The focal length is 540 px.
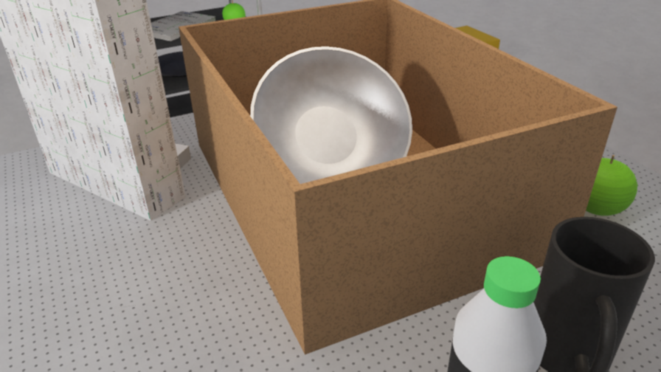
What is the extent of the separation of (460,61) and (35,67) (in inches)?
19.13

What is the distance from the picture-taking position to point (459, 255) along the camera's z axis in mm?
484

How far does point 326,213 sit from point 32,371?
28.9cm

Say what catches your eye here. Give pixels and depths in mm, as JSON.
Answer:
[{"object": "bowl", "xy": [331, 113], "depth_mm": 663}, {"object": "mug", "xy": [589, 291], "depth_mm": 388}, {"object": "bottle", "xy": [500, 322], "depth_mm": 319}]

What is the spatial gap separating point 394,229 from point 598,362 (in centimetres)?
17.0

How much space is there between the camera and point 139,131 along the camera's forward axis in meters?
0.57

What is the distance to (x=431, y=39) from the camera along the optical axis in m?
0.69

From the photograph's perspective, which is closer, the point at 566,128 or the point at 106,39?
the point at 566,128

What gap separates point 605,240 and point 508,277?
0.555 feet

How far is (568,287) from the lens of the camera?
398 millimetres

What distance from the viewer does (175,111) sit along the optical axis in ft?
6.45

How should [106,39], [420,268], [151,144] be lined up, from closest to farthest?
1. [420,268]
2. [106,39]
3. [151,144]

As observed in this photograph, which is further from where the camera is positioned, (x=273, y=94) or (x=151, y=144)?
(x=273, y=94)

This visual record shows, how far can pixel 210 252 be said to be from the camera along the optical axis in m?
0.58

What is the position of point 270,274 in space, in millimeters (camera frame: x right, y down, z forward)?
(-57, 84, 518)

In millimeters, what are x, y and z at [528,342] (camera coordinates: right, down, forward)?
(117, 92, 321)

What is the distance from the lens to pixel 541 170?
1.545ft

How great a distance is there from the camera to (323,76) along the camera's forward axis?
660 millimetres
